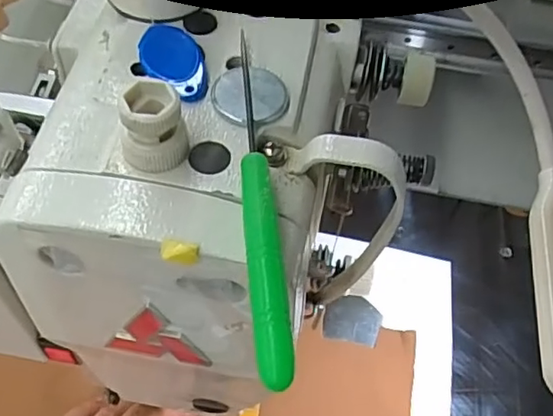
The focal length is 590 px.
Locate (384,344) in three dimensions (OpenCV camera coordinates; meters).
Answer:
(0.077, 0.097, 0.422)

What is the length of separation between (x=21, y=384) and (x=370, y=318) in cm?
24.3

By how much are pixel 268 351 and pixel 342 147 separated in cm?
6.7

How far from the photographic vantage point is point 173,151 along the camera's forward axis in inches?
6.71

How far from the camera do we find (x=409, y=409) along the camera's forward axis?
0.40 metres

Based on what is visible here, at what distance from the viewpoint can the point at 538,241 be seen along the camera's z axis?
27.0 cm

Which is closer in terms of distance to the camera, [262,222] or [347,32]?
[262,222]

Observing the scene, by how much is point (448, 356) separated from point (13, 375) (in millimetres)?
299

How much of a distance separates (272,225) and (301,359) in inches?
10.77

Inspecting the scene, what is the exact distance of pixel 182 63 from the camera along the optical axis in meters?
0.20

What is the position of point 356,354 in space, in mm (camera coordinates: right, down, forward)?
(56, 103, 416)

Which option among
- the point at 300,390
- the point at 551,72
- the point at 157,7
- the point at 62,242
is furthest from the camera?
the point at 551,72

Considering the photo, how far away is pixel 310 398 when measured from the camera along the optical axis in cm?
40.0

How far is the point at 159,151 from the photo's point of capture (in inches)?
6.63

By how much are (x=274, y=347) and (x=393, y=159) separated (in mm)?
73

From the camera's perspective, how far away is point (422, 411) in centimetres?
39.9

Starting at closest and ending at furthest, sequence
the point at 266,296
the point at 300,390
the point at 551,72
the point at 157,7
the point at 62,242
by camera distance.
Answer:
the point at 266,296 < the point at 62,242 < the point at 157,7 < the point at 300,390 < the point at 551,72

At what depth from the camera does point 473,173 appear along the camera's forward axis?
52.5 cm

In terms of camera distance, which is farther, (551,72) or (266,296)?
(551,72)

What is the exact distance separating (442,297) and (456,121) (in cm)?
18.3

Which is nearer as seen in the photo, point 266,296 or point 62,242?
point 266,296

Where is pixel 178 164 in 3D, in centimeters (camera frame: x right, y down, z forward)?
(-2.9, -1.3, 17.4)

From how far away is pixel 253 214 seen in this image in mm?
161
